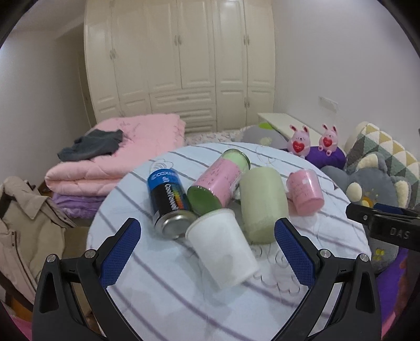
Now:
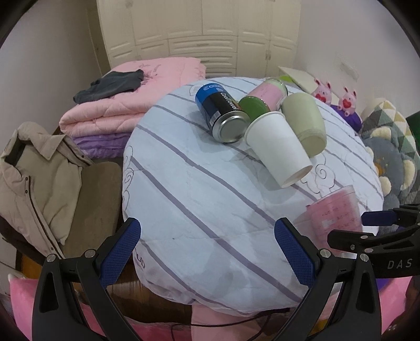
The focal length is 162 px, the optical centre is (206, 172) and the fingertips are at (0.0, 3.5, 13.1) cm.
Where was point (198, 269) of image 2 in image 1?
out of view
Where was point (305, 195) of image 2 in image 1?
[258, 293]
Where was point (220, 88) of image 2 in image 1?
[167, 177]
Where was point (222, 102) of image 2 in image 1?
[164, 199]
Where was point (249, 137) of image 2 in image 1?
[189, 239]
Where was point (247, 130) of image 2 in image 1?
[186, 232]
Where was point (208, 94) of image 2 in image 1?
[154, 185]
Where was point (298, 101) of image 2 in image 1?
[256, 179]
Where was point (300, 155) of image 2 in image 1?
[243, 261]
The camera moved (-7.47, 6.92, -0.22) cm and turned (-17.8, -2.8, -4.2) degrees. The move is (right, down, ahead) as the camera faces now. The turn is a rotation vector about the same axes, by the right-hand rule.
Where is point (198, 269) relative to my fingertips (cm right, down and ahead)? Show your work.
Match in image 1: out of view, so can't triangulate
Depth: about 14.6 cm
Right of the camera: about -0.8 cm
Down from the camera: about 10.1 cm
Offset = (right, down, depth) - fingertips = (-0.8, 10.1, 14.6) - (0.0, 3.5, 13.1) = (-0.8, 6.6, 1.5) cm
Between the fingers? no
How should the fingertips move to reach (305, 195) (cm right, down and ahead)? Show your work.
Match in image 1: (258, 293)
Lens distortion: too large to triangulate
Depth: about 19.3 cm
Right of the camera: about 13.8 cm
Down from the camera: about 3.3 cm
Offset = (right, down, depth) - fingertips = (13.8, 3.3, 19.3) - (0.0, 3.5, 13.1) = (13.8, -0.2, 6.2) cm
Between the fingers? no
